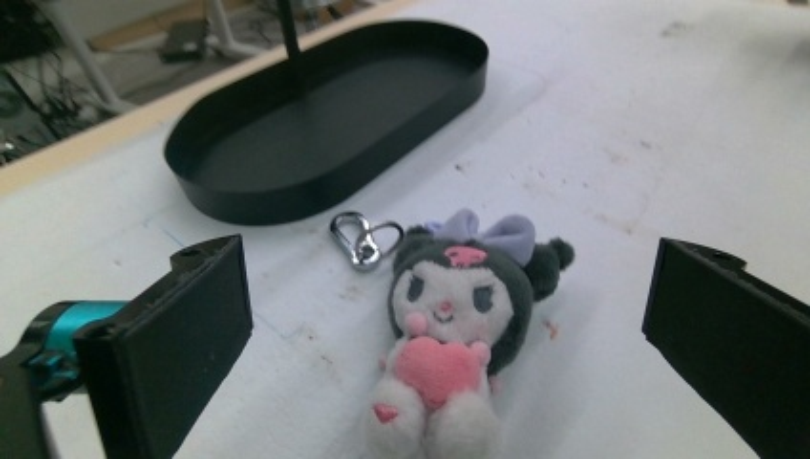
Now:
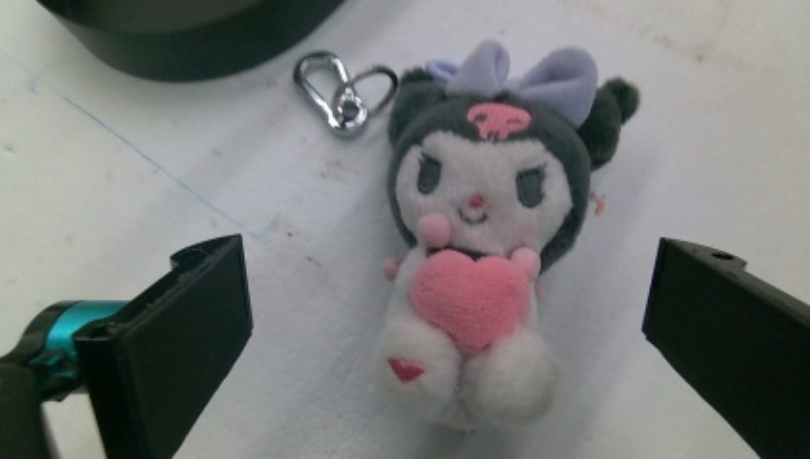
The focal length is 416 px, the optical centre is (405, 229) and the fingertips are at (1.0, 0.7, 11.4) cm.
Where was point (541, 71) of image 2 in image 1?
[497, 228]
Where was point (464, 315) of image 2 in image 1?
[429, 375]
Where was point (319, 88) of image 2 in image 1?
[347, 236]
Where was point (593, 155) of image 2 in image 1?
[536, 287]
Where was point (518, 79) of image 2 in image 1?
[483, 233]
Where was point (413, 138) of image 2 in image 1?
[407, 266]
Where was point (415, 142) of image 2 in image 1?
[408, 268]
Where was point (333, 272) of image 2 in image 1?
[340, 369]
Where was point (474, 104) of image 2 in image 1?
[450, 246]
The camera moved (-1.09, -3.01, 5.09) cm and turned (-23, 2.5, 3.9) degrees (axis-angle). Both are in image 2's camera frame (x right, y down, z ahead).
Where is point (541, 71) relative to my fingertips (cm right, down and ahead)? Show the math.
Same point in image 1: (497, 228)
Lens distortion: small
With the camera's turn undone = (497, 228) rotated by (23, -2.5, -3.9) degrees = (479, 46)
Disparity in x = 479 − 541 = -62 px
Pixels from centre = 479 − 405 = 74 px
Depth = (focal length × move right − pixels from centre × move ahead) / disparity = (416 × (-1.09) − 74 × 5.09) / (-62) = (-453.44 − 376.66) / (-62) = -830.1 / (-62) = 13.4 cm
Right of the camera = (x − centre x) × depth / focal length = (541 − 405) × 13.4 / 416 = 4.4 cm
Down from the camera = (y − centre y) × depth / focal length = (71 − 229) × 13.4 / 416 = -5.1 cm
Offset = (right, down, depth) − fingertips = (4.4, -5.1, 13.4) − (1.0, 0.7, 11.4) = (3.4, -5.8, 2.0) cm
Would the fingertips close on that exact spot? no
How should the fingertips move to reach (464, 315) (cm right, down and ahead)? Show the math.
Same point in image 1: (429, 375)
Lens distortion: small
With the camera's turn undone = (429, 375) rotated by (23, -2.5, -3.9) degrees = (414, 201)
Disparity in y = 201 − 315 = -114 px
Pixels from centre = 201 − 229 = -28 px
Depth = (focal length × move down − pixels from centre × move ahead) / disparity = (416 × (-3.01) − (-28) × 5.09) / (-114) = (-1252.16 − (-142.52)) / (-114) = -1109.64 / (-114) = 9.7 cm
Right of the camera = (x − centre x) × depth / focal length = (464 − 405) × 9.7 / 416 = 1.4 cm
Down from the camera = (y − centre y) × depth / focal length = (315 − 229) × 9.7 / 416 = 2.0 cm
Offset = (right, down, depth) − fingertips = (1.4, 2.0, 9.7) − (1.0, 0.7, 11.4) = (0.4, 1.3, -1.7) cm
Would the fingertips close on that exact spot? yes
